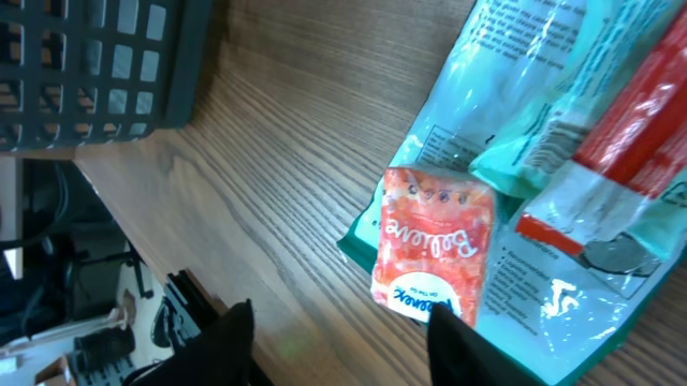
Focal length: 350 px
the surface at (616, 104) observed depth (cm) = 11
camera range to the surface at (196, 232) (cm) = 38
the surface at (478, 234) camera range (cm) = 15
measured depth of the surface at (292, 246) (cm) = 28
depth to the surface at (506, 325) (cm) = 17
